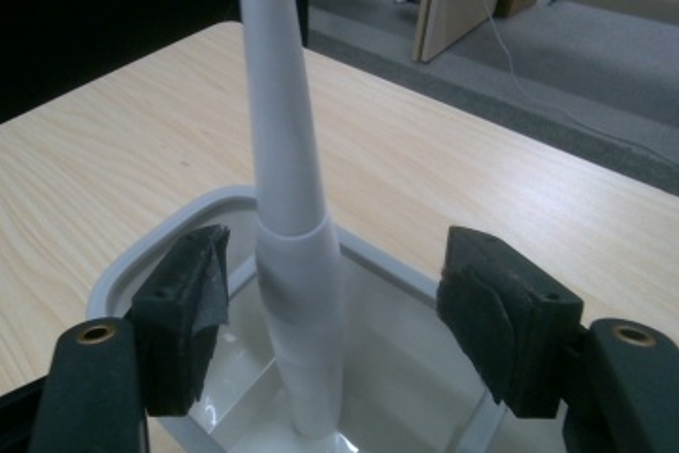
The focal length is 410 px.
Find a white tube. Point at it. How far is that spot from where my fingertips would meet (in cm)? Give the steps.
Where the fingertips would meet: pixel (329, 257), depth ≈ 11.2 cm
White tube: pixel (298, 259), depth ≈ 9.4 cm
Forward = object depth − fingertip depth = 9.4 − 11.2 = -1.8 cm
Right of the fingertips ≈ -0.8 cm
Down from the fingertips ≈ -0.1 cm
Straight-line distance = √(forward² + right² + down²) = √((-1.8)² + (-0.8)² + (-0.1)²) = 2.0 cm
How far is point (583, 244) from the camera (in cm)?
26.8
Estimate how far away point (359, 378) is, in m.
0.198
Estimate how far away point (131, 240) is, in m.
0.285
